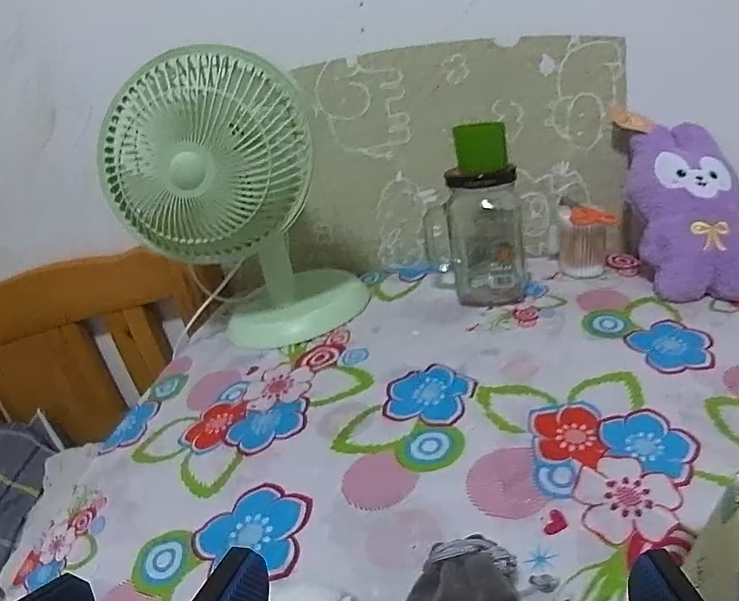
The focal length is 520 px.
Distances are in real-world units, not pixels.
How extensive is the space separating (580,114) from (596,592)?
1.731 feet

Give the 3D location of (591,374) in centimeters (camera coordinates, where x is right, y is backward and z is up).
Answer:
(17.9, -38.6, -5.5)

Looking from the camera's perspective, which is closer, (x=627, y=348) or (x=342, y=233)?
(x=627, y=348)

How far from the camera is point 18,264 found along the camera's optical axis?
0.80m

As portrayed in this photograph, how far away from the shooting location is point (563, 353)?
42.1 centimetres

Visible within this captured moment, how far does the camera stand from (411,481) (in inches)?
12.63

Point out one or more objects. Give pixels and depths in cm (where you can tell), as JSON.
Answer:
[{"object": "crumpled grey sock", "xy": [461, 588], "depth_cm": 19.9}, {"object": "table", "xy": [452, 346], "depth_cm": 46.9}, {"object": "purple plush rabbit", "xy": [695, 221], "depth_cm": 45.1}, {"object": "glass jar", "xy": [486, 237]}]

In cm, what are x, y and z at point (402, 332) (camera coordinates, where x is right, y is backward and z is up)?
(3.3, -51.1, -3.2)

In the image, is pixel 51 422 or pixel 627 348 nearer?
pixel 627 348

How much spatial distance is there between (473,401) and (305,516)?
153mm

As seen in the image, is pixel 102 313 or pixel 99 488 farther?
pixel 102 313

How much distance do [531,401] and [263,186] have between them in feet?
0.95

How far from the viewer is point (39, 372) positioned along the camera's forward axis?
858 millimetres

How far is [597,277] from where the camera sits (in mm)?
552

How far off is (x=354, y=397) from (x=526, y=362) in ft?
0.49

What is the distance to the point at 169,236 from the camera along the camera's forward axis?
47.0 centimetres

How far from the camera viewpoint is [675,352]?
1.269 feet

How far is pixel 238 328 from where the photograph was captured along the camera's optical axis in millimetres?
579
